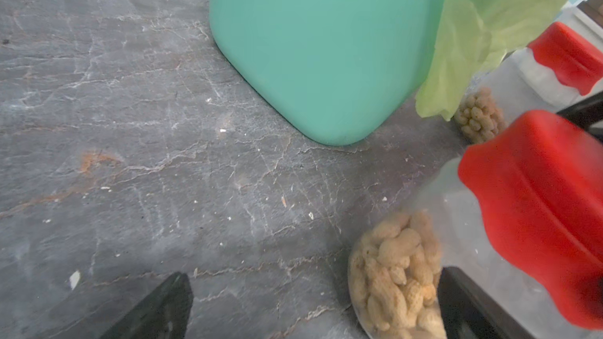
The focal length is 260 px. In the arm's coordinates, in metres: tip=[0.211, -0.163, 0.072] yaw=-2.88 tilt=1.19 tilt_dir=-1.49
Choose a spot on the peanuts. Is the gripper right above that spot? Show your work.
Peanuts: pixel (395, 291)
Where the gripper would land: (261, 315)
Gap right in the picture ≈ 0.051 m
Gap up in the picture ≈ 0.006 m
Picture right, in the arm's axes = (cos(yaw), sin(yaw)) = (cos(-2.88), sin(-2.88)) = (-0.966, -0.259)
Picture up, in the arm's axes = (-sin(yaw), cos(yaw)) = (0.259, -0.966)
Move = gap right · picture right + gap up · picture up = 0.051 · (-0.966, -0.259) + 0.006 · (0.259, -0.966) = (-0.048, -0.019) m
Goal = tip + move = (0.211, -0.163) + (-0.048, -0.019) = (0.163, -0.182) m
Distance to move = √((-0.048)² + (-0.019)²) = 0.052 m
Lined up (within 0.02 m)? 0.052 ≥ 0.02, so no
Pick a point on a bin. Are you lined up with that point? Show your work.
Bin: pixel (318, 32)
Where the gripper would land: (261, 315)
Gap right in the picture ≈ -0.005 m, ignoring height (the point only appears right of the landing spot because of the viewpoint)
Gap up in the picture ≈ 0.121 m
Picture right, in the arm's axes = (cos(yaw), sin(yaw)) = (cos(-2.88), sin(-2.88)) = (-0.966, -0.259)
Picture up, in the arm's axes = (-sin(yaw), cos(yaw)) = (0.259, -0.966)
Move = gap right · picture right + gap up · picture up = -0.005 · (-0.966, -0.259) + 0.121 · (0.259, -0.966) = (0.036, -0.116) m
Goal = tip + move = (0.211, -0.163) + (0.036, -0.116) = (0.247, -0.279) m
Distance to move = √(0.036² + (-0.116)²) = 0.121 m
Lined up (within 0.02 m)? 0.121 ≥ 0.02, so no
